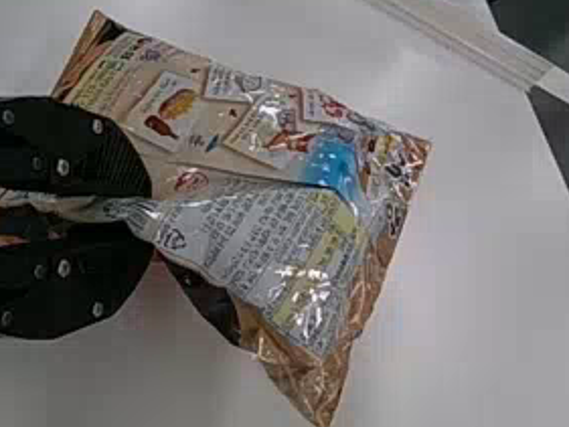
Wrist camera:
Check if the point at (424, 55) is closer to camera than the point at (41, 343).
No
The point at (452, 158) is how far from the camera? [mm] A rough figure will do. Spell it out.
Four hundred thirty-six millimetres
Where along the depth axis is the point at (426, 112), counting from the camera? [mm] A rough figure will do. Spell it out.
Four hundred sixty-seven millimetres
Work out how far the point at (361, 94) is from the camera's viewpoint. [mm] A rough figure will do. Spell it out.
Four hundred thirty-three millimetres
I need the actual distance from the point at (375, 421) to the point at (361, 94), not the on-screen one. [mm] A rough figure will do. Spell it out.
Three hundred two millimetres
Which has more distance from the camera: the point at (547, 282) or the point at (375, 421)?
The point at (547, 282)
